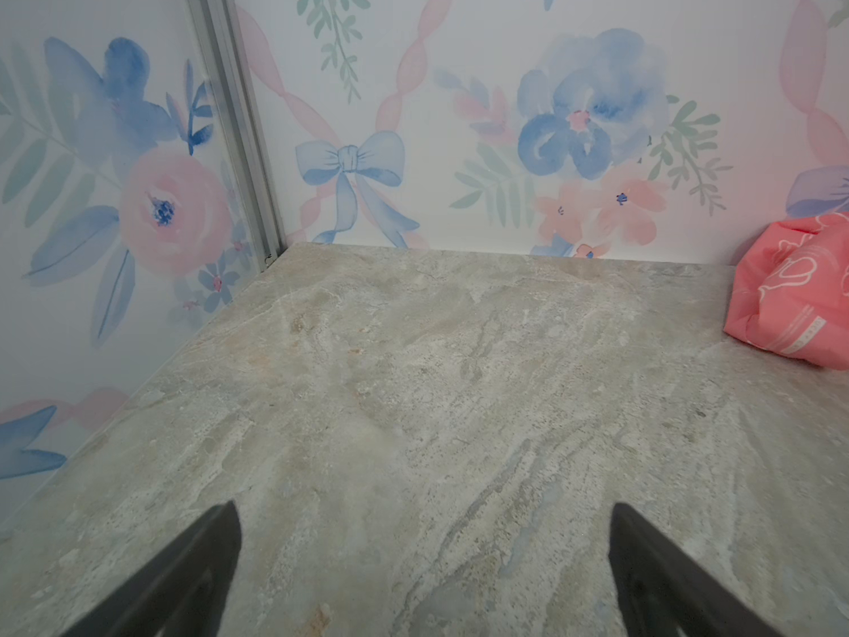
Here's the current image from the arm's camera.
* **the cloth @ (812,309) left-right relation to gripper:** right
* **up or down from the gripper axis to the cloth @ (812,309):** down
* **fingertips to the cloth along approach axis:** 18.5 centimetres
